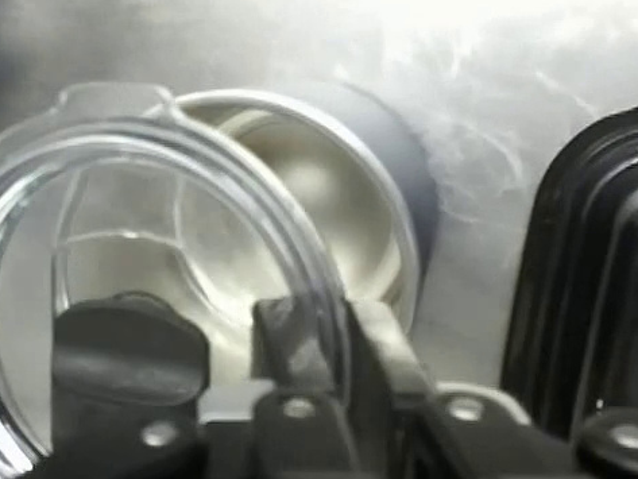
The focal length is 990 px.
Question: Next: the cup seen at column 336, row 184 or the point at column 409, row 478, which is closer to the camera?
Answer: That would be the point at column 409, row 478.

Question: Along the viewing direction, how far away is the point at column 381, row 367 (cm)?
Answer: Roughly 14.9 cm from the viewpoint.

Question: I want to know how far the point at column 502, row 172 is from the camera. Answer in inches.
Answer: I'd estimate 12.7 in.

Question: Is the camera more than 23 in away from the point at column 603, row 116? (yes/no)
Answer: No

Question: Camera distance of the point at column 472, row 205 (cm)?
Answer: Approximately 32.7 cm.

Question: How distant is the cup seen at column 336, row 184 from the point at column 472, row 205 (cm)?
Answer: Roughly 4.4 cm.

